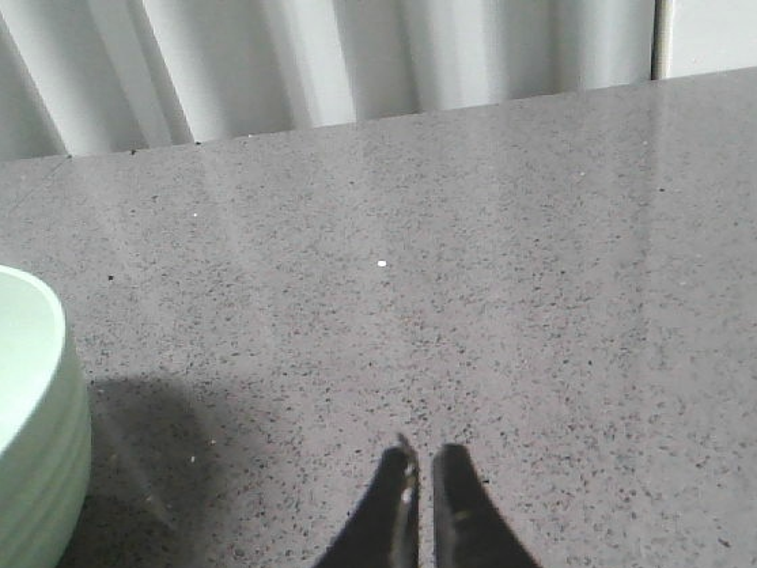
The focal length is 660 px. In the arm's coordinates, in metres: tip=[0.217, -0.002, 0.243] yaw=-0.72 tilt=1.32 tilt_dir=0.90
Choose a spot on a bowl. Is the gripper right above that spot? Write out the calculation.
Bowl: pixel (33, 404)
Going straight down, the gripper lands: below the picture
Error right in the picture ≈ -0.121 m
Error up in the picture ≈ 0.073 m
Picture right, in the arm's axes = (cos(yaw), sin(yaw)) = (cos(-0.72), sin(-0.72)) = (0.752, -0.659)
Picture up, in the arm's axes = (-sin(yaw), cos(yaw)) = (0.659, 0.752)
Move = error right · picture right + error up · picture up = -0.121 · (0.752, -0.659) + 0.073 · (0.659, 0.752) = (-0.043, 0.135) m
Target = tip + move = (0.217, -0.002) + (-0.043, 0.135) = (0.174, 0.133) m
Distance to move = √((-0.043)² + 0.135²) = 0.142 m
Lined up (within 0.02 m)? 0.142 ≥ 0.02, so no
